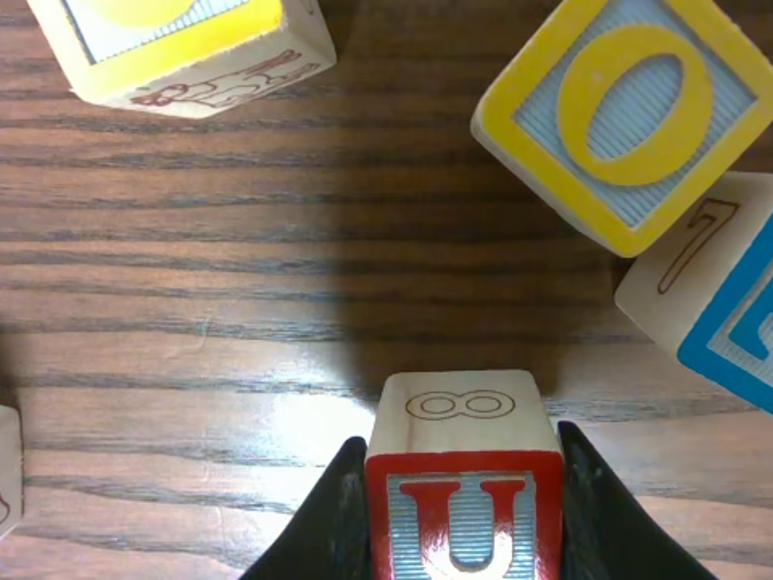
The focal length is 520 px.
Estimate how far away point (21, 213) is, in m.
0.100
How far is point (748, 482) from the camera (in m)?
0.112
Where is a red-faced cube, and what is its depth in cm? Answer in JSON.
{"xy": [464, 458], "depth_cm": 7.6}
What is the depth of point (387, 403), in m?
0.094
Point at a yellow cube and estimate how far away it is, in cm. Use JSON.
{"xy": [171, 57], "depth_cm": 6.5}
